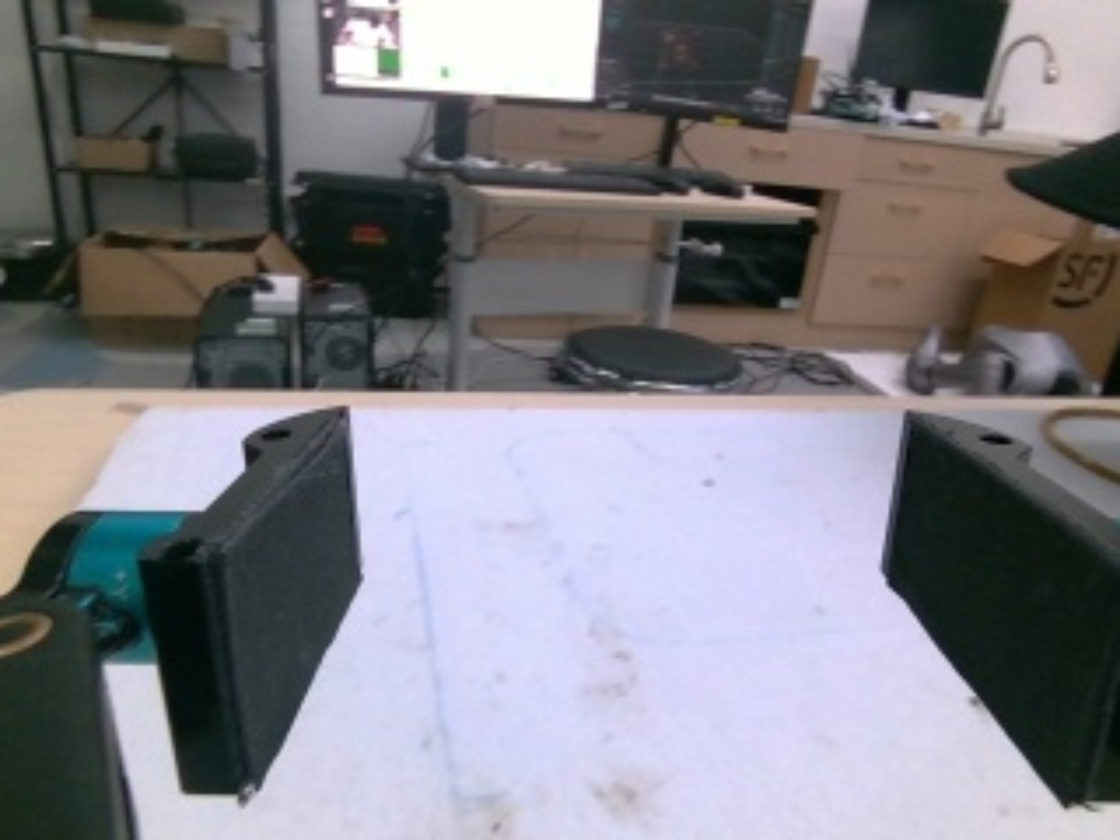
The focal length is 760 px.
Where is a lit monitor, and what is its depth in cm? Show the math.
Position in the image: (463, 47)
Edges: (320, 50), (596, 50)
Apparent size = 596 - 320 = 276 px
Physical size ≈ 60.3 cm
Distance = focal length * physical size / apparent size = 760 * 60.3 / 276 = 166.0 cm
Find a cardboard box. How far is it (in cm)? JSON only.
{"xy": [138, 267], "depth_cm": 221.0}
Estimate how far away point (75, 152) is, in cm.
251.3
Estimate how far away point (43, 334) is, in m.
2.351
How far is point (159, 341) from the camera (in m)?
2.333
